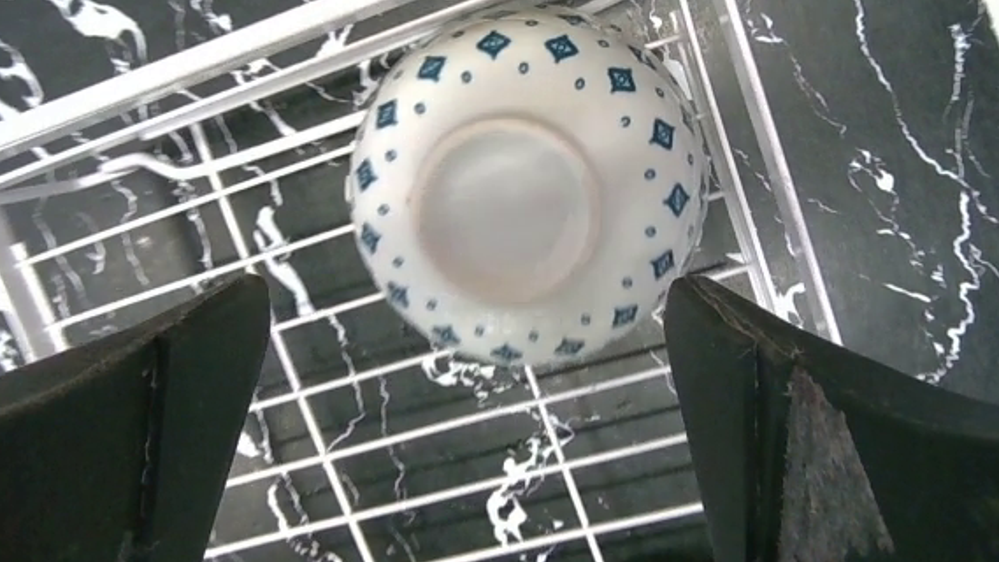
sideways offset of the dish rack at (x=411, y=483) from fingertips: Left 1.3 in.
remaining stroke from fingertips to the dish rack at (x=411, y=483): 0.7 in.
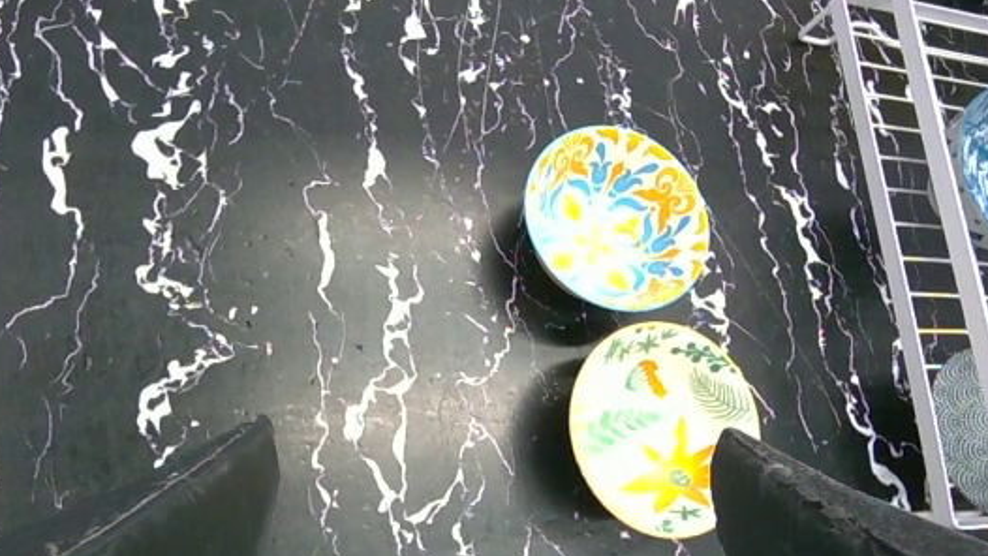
sideways offset of the orange-and-blue bowl at (x=615, y=207) from fingertips: Right 3.0 in.
remaining stroke from fingertips to the orange-and-blue bowl at (x=615, y=207): 12.1 in.
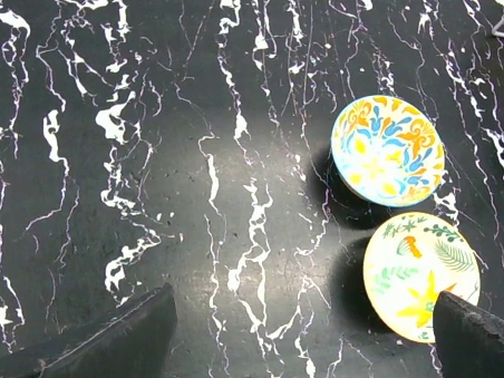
sideways offset of the orange-floral bowl at (x=386, y=146) from fingertips: Right 3.4 in.
remaining stroke from fingertips to the orange-floral bowl at (x=386, y=146): 12.2 in.
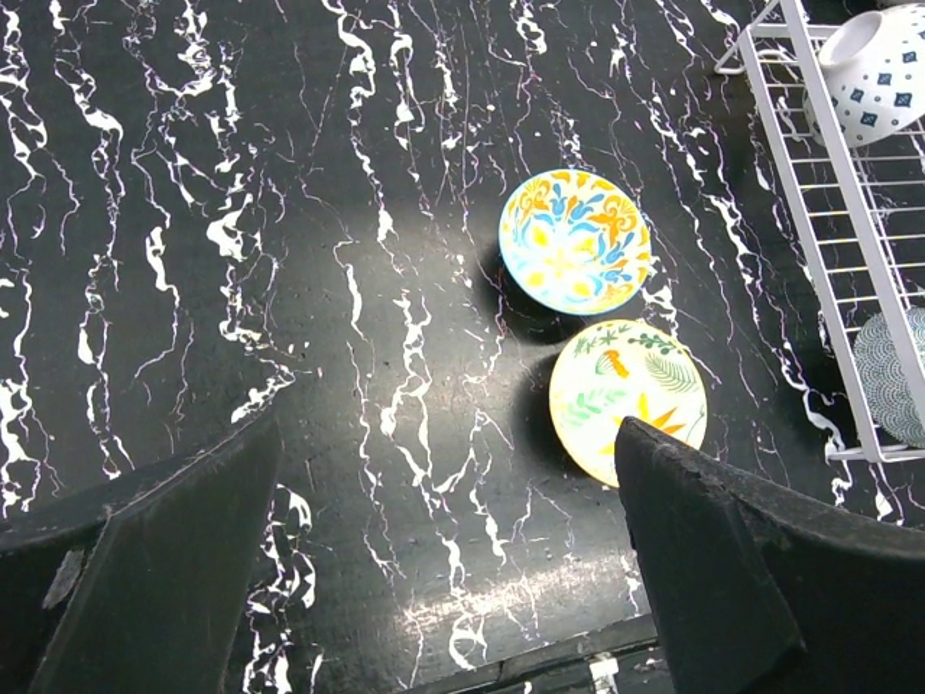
sideways offset of the orange-floral bowl at (x=573, y=237) from fingertips: Right 4.0 in.
remaining stroke from fingertips to the blue-patterned bowl at (x=885, y=383): 7.2 in.
